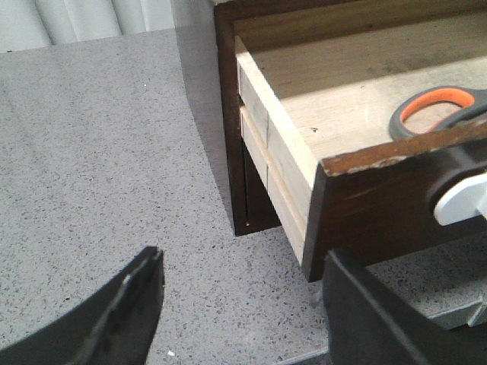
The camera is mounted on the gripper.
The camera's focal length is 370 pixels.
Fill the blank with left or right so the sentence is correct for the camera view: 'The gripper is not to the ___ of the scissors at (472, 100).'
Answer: right
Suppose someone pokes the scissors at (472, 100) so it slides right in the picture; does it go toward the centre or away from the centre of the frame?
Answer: away from the centre
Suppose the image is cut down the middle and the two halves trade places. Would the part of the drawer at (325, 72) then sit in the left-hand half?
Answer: yes
